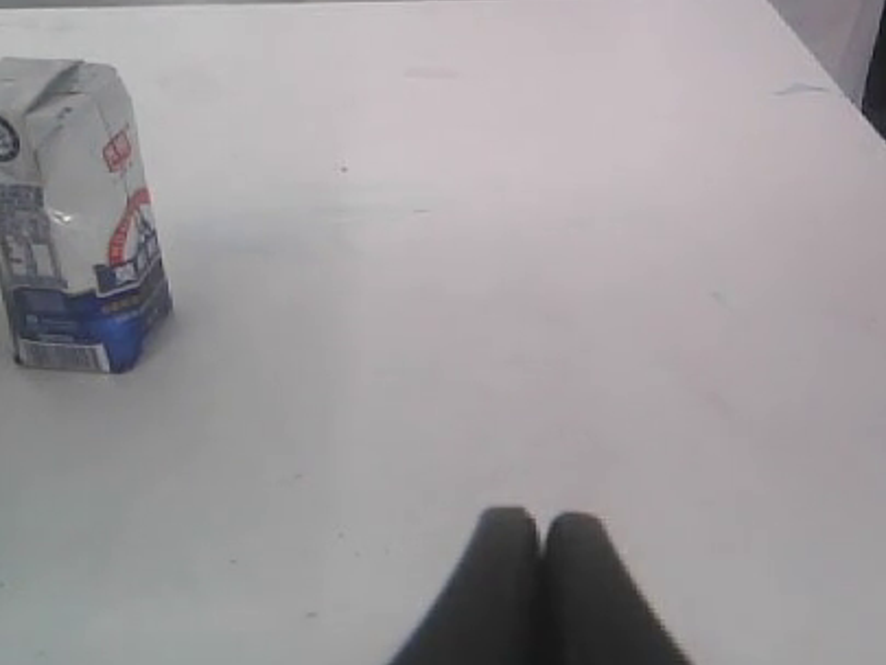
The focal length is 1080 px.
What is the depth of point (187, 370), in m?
0.40
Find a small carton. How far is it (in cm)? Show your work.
Location: (44, 136)
Edge pixels: (19, 59), (118, 370)
Apparent size = sqrt((118 - 19)^2 + (370 - 59)^2) = 326 px
Actual size ≈ 11.2 cm
Depth = focal length * actual size / apparent size = 1080 * 11.2 / 326 = 37.1 cm
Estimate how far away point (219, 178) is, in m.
0.52
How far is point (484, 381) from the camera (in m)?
0.39
